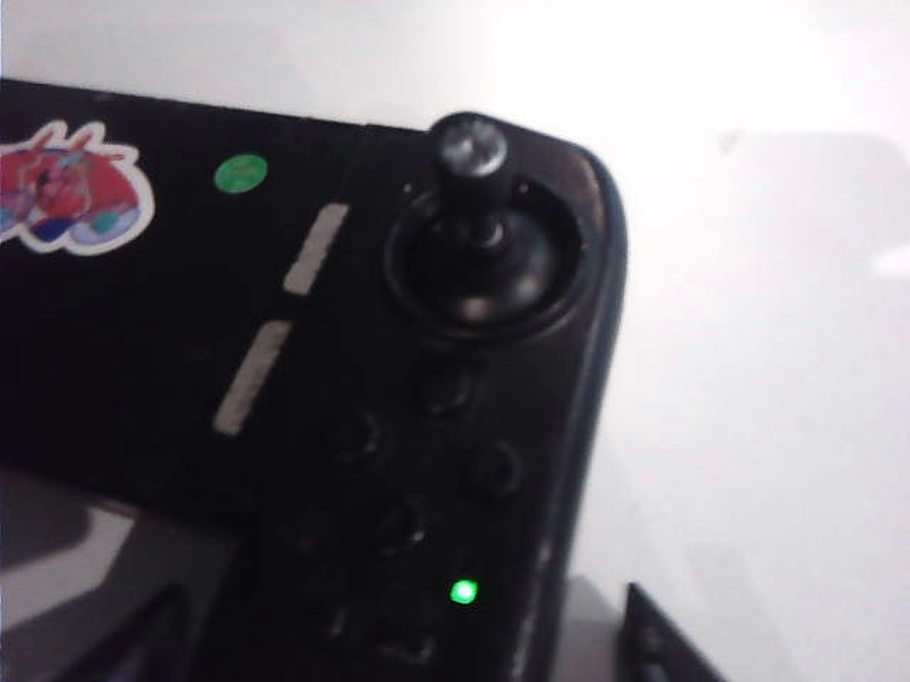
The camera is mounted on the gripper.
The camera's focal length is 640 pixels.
In the tool frame, the pinkish sticker is offset from the fingertips by 6.7 cm to the left, 4.0 cm up and 5.8 cm forward.
The forward distance from the fingertips along the tool axis to the remote control is 2.0 cm.
Aligning the claw with the remote control in the gripper frame takes 1.3 cm to the left and 3.1 cm up.
